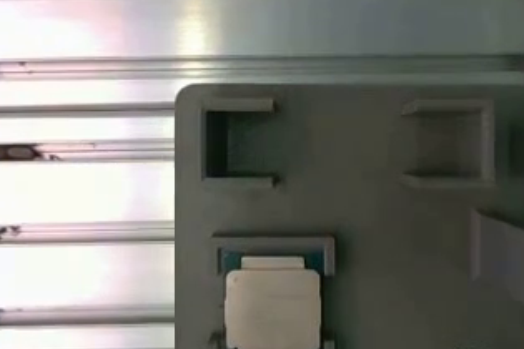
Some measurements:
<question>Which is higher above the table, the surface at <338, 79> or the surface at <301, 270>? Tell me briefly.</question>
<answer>The one that's higher is the surface at <301, 270>.</answer>
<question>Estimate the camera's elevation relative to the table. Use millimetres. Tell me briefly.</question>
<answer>The lens's height over the table is 319 mm.</answer>
